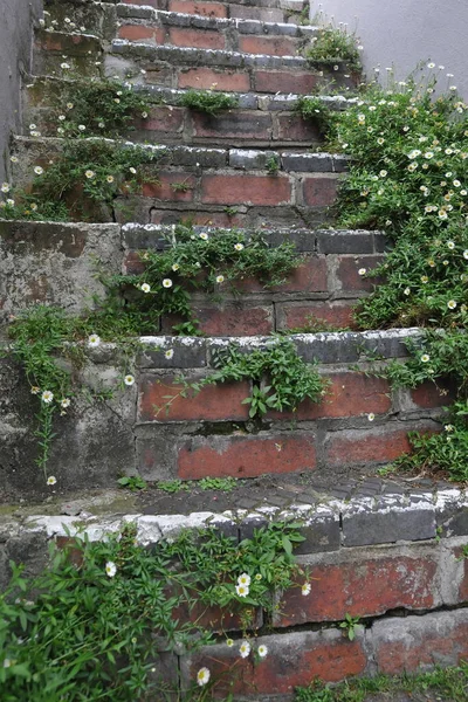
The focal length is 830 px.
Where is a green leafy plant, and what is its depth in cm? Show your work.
Position in the image: (261, 372)
Endpoints: (179, 379), (322, 378)
Apparent size = sqrt((322 - 179)^2 + (379 - 378)^2) = 143 px
Real size: about 24.0 cm
Depth = focal length * real size / apparent size = 830 * 24.0 / 143 = 139.3 cm
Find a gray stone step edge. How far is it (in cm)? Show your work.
Position in the image: (221, 156)
Endpoints: (13, 139), (345, 165)
Apparent size = sqrt((345 - 13)^2 + (165 - 139)^2) = 333 px
Real size: about 72.1 cm
Depth = focal length * real size / apparent size = 830 * 72.1 / 333 = 179.7 cm
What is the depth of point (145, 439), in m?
1.381
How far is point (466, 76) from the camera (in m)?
1.896
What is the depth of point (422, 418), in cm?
146.3
